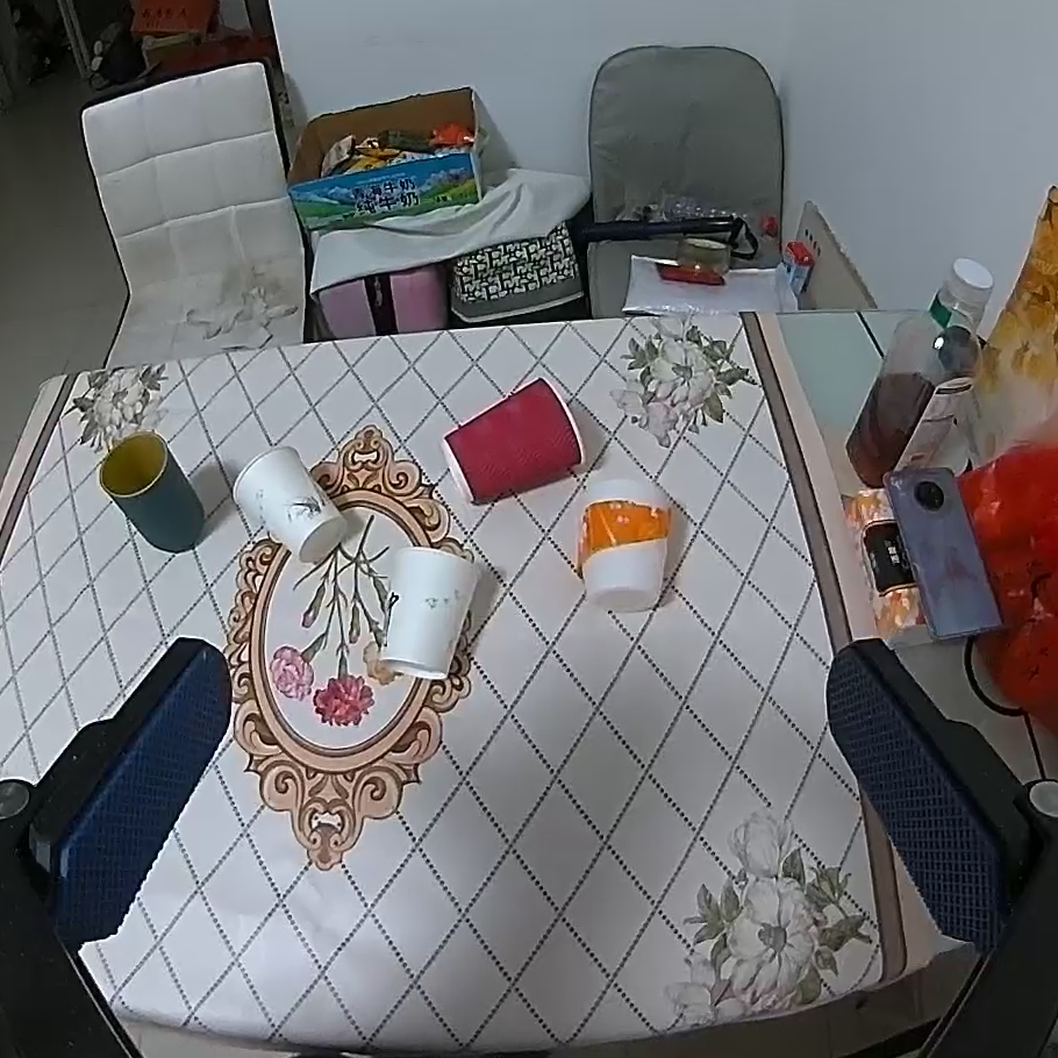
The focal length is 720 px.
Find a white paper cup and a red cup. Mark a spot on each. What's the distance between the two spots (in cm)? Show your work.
White paper cup: pixel (278, 495), depth ≈ 61.9 cm
Red cup: pixel (523, 443), depth ≈ 64.7 cm
Gap across the image ≈ 22.7 cm
Depth gap = 64.7 - 61.9 = 2.8 cm
Distance = sqrt(gap across the image^2 + depth gap^2) = sqrt(22.7^2 + 2.8^2) = 22.9 cm
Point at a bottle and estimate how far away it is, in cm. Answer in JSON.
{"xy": [912, 407], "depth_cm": 59.5}
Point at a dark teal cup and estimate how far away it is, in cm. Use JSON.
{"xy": [142, 480], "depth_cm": 61.1}
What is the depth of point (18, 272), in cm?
223.8
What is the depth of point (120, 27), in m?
3.266
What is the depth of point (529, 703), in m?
0.556
